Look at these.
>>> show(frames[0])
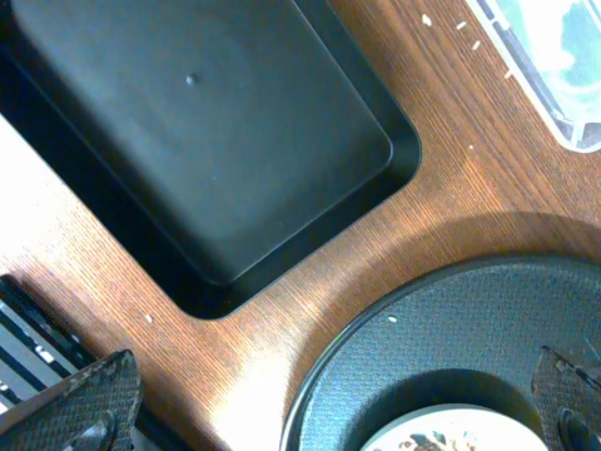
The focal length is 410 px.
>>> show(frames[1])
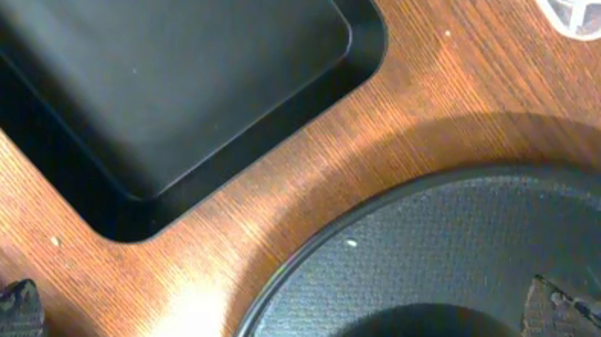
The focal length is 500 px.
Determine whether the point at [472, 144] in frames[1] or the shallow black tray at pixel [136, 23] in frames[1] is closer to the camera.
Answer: shallow black tray at pixel [136, 23] in frames[1]
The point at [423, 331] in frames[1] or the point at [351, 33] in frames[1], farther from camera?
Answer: point at [423, 331] in frames[1]
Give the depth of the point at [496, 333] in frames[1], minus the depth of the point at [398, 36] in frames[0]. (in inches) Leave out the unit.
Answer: 3.3
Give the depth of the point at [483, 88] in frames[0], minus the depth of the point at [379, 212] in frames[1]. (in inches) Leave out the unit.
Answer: -1.7
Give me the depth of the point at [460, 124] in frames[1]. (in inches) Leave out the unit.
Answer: 12.3
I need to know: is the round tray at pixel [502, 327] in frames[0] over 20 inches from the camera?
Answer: No
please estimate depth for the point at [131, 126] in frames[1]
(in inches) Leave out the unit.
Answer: 11.5
